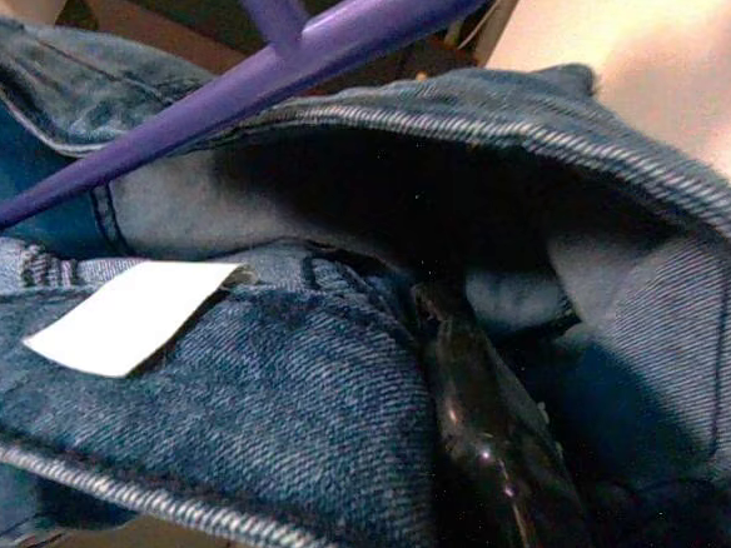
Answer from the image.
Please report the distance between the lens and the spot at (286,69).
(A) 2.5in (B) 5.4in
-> (A)
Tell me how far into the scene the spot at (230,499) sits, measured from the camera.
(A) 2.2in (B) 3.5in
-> (A)
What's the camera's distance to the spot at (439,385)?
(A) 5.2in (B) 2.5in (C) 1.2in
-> (B)
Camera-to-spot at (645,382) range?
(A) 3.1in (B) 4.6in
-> (A)
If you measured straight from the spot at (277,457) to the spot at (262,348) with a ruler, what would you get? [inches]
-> 0.5in
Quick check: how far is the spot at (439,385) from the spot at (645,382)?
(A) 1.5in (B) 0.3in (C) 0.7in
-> (A)
